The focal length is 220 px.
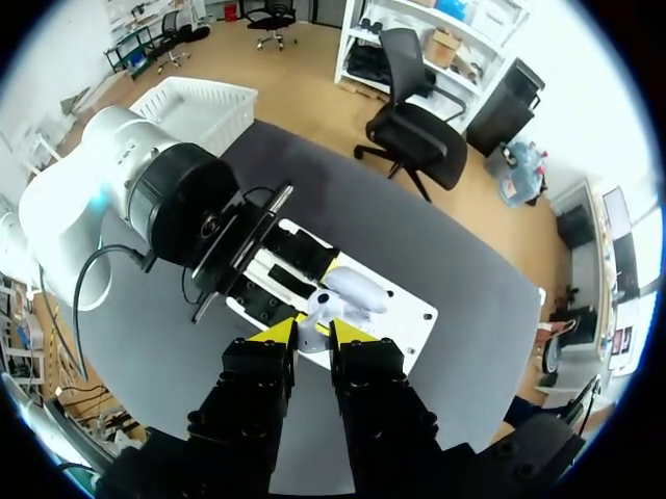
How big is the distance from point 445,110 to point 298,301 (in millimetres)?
1850

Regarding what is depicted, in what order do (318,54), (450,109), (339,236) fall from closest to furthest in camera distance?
(339,236) → (450,109) → (318,54)

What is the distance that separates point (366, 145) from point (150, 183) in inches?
59.33

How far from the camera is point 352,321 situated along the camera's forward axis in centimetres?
14.3

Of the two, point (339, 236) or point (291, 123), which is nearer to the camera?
point (339, 236)

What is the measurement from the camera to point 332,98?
4.984ft

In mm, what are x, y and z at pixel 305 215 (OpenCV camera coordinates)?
(-25, -43, 354)

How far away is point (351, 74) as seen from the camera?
1.430 m

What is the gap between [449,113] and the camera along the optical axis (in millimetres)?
1346

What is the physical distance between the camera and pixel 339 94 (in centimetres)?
154.8

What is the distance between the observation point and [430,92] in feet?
4.521

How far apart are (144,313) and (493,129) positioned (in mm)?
2301

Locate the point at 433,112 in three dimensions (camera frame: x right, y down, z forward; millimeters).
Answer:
(921, -1063, 1405)

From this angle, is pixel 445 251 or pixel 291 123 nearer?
pixel 445 251

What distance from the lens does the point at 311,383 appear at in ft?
0.902

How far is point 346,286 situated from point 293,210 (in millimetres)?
237

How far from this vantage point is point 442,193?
1.322m

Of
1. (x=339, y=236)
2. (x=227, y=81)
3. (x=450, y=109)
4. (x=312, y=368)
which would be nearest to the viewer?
(x=312, y=368)

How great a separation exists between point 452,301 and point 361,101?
5.794 ft

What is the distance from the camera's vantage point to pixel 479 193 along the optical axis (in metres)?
1.371

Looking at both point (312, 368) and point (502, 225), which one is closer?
point (312, 368)

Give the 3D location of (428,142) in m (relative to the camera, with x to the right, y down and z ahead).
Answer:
(0.416, -0.386, 0.720)

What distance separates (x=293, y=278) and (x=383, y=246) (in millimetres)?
154
